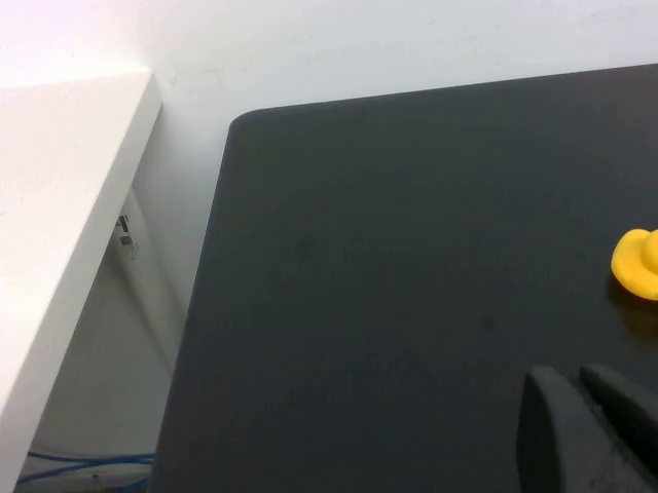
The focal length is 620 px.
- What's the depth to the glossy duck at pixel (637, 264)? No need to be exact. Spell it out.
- Forty-four centimetres.
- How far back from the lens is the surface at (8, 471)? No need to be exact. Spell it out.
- Thirty-six centimetres.
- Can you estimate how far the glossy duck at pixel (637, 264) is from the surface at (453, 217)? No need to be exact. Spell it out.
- Fifteen centimetres.
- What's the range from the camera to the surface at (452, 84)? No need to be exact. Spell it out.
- Seventy-one centimetres.
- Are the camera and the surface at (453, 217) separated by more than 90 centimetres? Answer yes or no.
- No.
